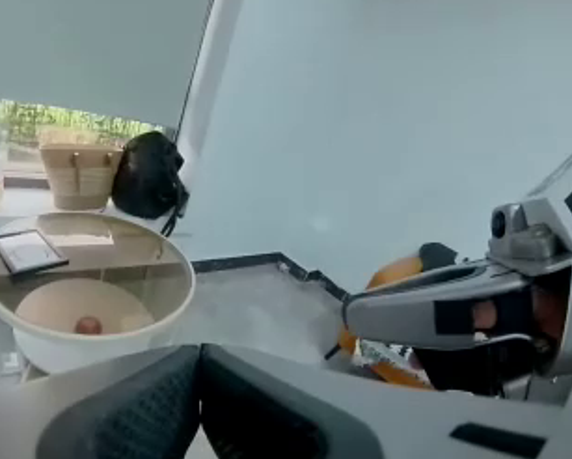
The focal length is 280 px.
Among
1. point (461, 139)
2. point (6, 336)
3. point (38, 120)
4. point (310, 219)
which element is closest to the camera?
point (6, 336)

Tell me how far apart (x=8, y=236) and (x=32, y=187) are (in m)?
0.649

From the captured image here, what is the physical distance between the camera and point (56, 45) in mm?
759

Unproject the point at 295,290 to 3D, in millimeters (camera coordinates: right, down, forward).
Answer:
(74, 436, 2068)

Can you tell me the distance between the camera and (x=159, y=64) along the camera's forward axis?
1.155 metres

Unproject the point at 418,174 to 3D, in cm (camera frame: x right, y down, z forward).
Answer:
(86.6, -33.9, 183.1)

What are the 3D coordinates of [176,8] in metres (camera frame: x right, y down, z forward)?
(-0.479, -1.100, 1.074)

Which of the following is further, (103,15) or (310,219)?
(310,219)

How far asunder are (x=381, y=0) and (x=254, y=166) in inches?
63.81

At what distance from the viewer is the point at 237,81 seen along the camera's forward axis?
129.1cm

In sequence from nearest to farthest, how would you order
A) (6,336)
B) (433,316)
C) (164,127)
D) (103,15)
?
(433,316), (6,336), (103,15), (164,127)

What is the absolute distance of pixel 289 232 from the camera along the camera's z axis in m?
2.291

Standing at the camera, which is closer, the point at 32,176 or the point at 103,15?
the point at 103,15

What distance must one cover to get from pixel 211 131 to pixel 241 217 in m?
0.633

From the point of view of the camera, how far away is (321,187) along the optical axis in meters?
2.215

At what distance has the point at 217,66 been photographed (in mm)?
1230

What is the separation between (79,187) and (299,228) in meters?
1.675

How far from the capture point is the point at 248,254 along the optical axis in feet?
6.714

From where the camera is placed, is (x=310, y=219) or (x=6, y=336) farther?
(x=310, y=219)

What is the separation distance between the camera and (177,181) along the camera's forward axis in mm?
1223

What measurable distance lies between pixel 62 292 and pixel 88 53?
1.029 meters

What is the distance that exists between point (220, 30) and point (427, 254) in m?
1.729

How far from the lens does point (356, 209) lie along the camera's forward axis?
2.079 metres
